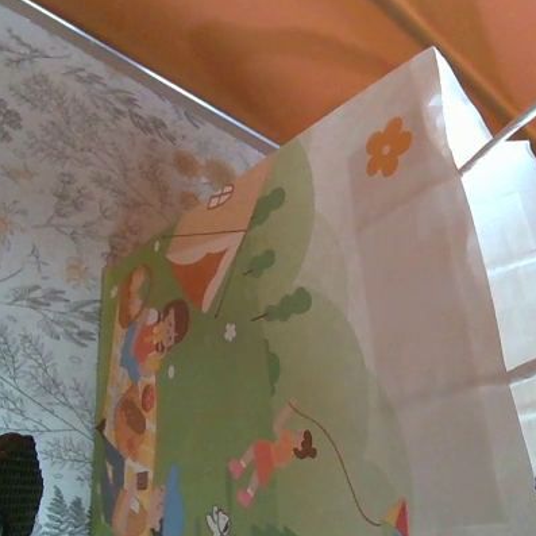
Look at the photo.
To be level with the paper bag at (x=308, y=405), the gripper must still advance 9.5 centimeters.
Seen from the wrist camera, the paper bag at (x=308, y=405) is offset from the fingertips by 0.9 centimeters to the right.
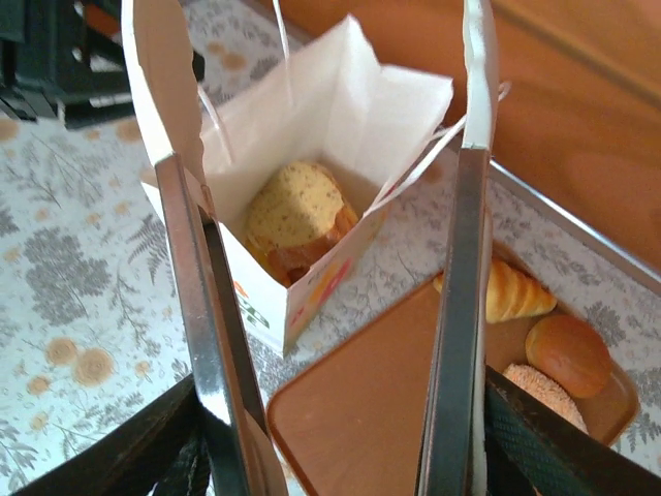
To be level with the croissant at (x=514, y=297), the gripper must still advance 32.6 centimeters.
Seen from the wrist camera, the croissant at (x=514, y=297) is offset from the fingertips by 21.1 centimeters to the right.
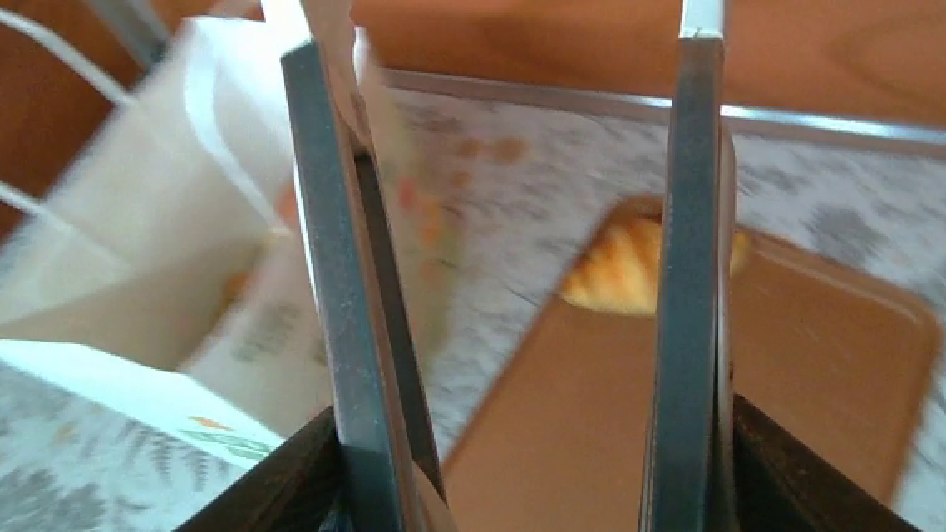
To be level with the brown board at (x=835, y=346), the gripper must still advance 30.3 centimeters.
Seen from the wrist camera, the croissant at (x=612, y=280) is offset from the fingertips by 6.6 centimeters to the right.
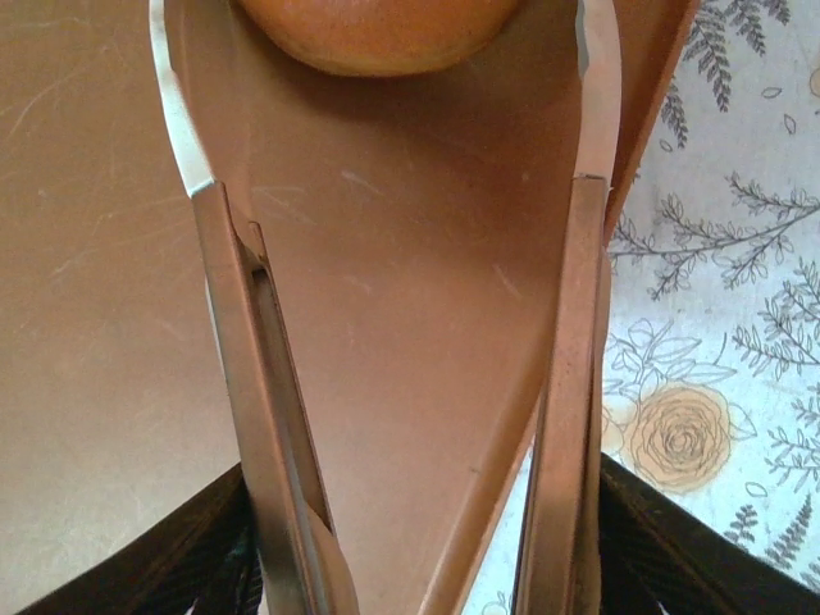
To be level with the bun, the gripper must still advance 7.1 centimeters.
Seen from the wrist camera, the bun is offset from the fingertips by 2.0 centimeters to the left.
